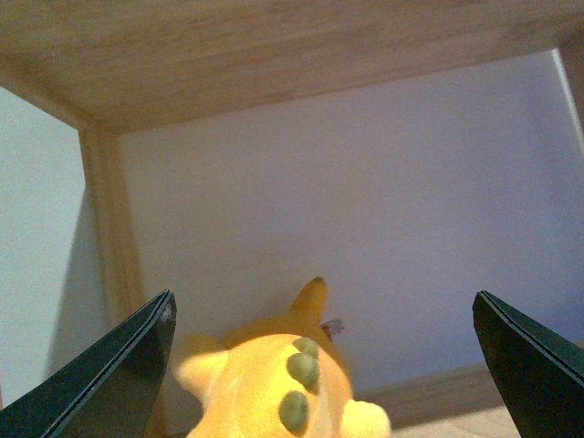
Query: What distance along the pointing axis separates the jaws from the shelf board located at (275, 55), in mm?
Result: 288 mm
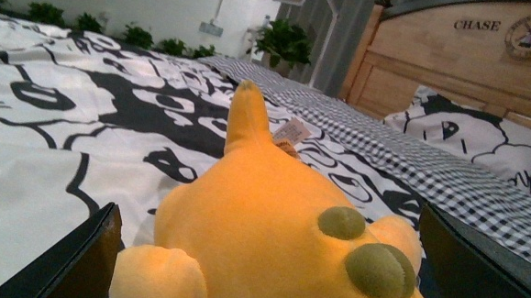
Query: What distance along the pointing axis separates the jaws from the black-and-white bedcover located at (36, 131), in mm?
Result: 277 mm
